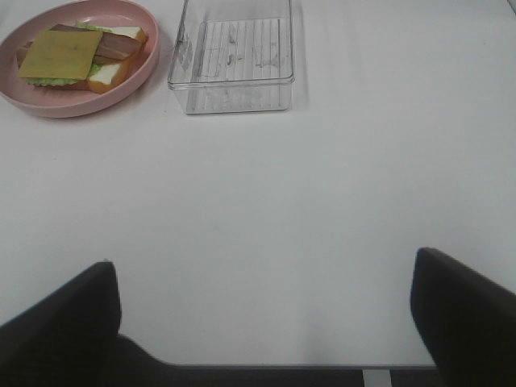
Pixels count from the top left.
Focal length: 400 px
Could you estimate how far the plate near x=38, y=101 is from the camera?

469 mm

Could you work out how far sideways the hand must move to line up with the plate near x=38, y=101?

left: 246 mm

